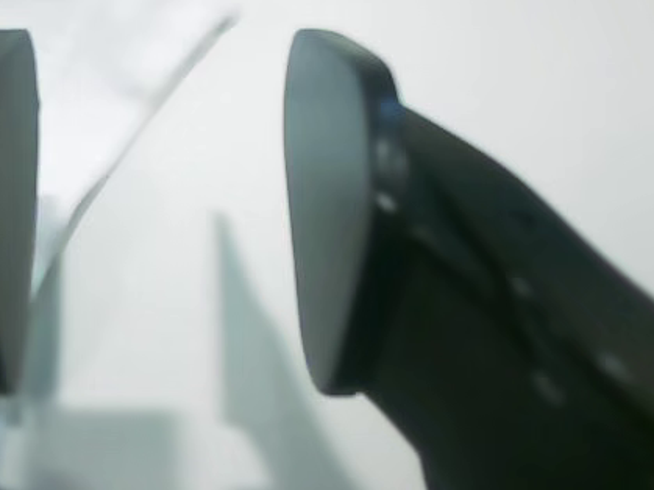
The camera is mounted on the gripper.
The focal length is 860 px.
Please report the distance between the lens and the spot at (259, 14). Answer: ~19.7 cm
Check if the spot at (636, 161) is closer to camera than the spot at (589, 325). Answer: no
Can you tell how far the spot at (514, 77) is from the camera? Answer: ~20.4 cm
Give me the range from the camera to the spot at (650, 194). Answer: ~20.7 cm
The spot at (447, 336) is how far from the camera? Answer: ~7.9 cm
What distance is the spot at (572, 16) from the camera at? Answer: ~20.5 cm
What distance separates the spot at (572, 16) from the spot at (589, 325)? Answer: ~15.5 cm
